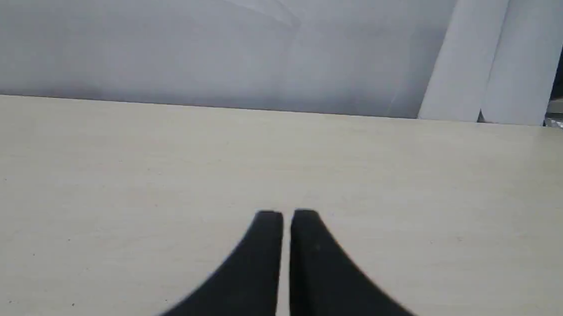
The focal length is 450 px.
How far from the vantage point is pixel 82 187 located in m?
0.470

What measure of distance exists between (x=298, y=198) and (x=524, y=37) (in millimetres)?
440

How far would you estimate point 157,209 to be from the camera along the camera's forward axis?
44.8 cm

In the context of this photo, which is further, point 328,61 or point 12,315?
point 328,61

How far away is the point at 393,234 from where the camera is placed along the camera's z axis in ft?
1.475

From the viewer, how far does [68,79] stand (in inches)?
26.08

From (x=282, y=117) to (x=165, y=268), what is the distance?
1.139 feet

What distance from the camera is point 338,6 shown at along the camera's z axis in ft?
2.111

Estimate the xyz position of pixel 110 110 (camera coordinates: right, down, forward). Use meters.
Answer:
(-0.244, -0.068, 0.640)

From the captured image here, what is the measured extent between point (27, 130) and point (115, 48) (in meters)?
0.167

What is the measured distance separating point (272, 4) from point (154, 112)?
0.757 feet

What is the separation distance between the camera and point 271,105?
71.3 centimetres

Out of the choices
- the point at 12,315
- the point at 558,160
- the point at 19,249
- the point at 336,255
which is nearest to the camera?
the point at 336,255

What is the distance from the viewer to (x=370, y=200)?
0.498 m

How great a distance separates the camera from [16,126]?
574mm

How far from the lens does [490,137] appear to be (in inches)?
26.91

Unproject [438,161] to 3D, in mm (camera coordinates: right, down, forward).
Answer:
(207, 4, 597)

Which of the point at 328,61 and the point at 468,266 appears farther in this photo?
the point at 328,61

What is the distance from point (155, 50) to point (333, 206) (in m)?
0.360

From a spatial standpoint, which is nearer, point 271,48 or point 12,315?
point 12,315

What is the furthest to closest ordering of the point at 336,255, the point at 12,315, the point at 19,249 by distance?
1. the point at 19,249
2. the point at 12,315
3. the point at 336,255

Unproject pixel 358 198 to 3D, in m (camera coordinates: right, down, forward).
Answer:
(0.086, 0.045, 0.500)

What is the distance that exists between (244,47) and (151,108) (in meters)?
0.165
